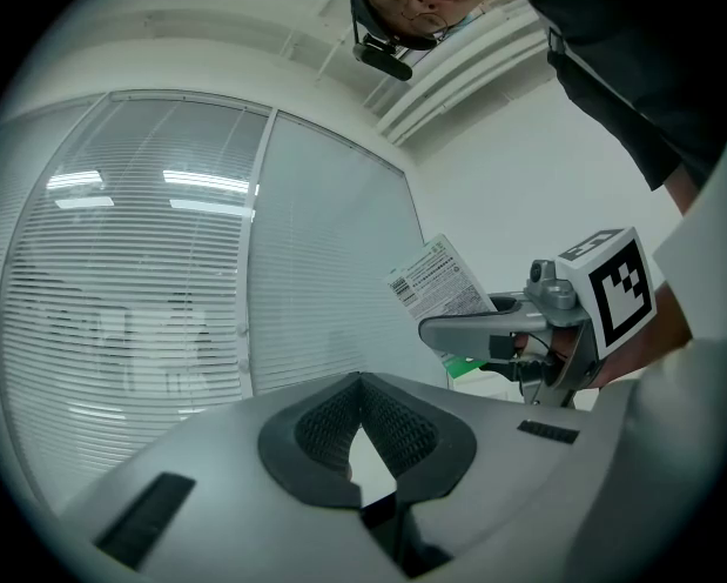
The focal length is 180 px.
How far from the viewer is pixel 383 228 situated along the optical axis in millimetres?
991

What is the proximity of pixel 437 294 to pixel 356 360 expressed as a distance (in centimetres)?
61.4

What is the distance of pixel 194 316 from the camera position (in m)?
0.400

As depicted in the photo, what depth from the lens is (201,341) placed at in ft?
1.305

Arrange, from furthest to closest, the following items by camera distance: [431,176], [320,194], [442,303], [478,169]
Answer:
1. [431,176]
2. [478,169]
3. [320,194]
4. [442,303]

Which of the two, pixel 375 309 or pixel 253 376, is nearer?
pixel 253 376

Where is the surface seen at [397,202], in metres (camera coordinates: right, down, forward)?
(0.241, -0.624, 1.160)

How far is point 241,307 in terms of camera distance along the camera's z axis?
484 mm

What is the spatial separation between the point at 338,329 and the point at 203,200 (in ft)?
2.332

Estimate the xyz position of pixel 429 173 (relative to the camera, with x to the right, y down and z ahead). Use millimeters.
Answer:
(592, -1056, 1366)

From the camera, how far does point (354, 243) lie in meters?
0.828

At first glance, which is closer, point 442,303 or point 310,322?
point 442,303

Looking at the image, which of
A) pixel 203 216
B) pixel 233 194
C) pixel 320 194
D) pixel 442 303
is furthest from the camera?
pixel 320 194

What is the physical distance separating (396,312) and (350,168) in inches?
35.25

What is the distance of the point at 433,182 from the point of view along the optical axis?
1322mm

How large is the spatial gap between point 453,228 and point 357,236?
2.518ft

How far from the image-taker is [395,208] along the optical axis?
3.672 feet

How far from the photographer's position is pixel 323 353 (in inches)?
24.34

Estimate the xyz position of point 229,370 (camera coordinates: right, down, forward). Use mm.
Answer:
(-399, 238, 427)

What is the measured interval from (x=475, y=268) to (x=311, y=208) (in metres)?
1.019

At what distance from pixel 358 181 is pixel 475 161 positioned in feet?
3.159

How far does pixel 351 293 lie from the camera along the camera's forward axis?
0.754 m

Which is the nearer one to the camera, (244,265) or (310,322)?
(244,265)
